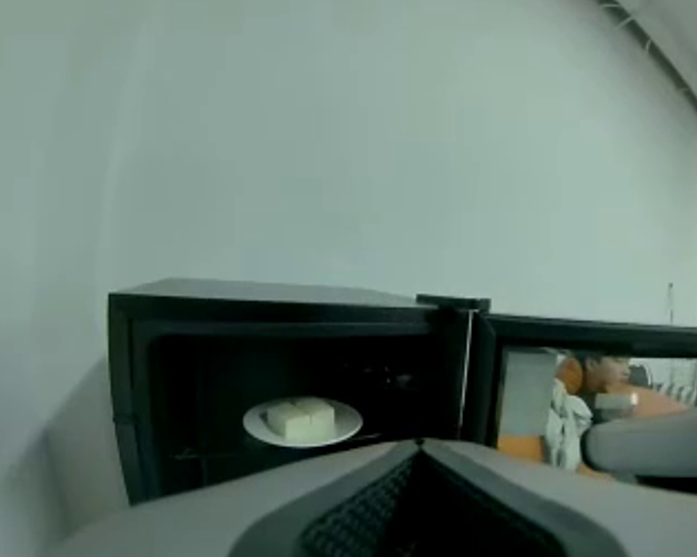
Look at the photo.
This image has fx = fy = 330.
Question: Is the surface at (671, 146) nearer the camera than the surface at (576, 266) is?
Answer: No.

Question: What's the z-distance of the surface at (620, 261) from the camera, in mm?
Answer: 1202mm.

Question: When you look at this photo, can you tell me which of the two, the surface at (578, 279) or the surface at (335, 235), is positioned farther away from the camera that took it?
Answer: The surface at (578, 279).

Question: What's the distance to the surface at (625, 29) from the camera position, in mm?
Answer: 1176mm.

Question: the depth at the surface at (649, 175), in mm?
Answer: 1263mm.

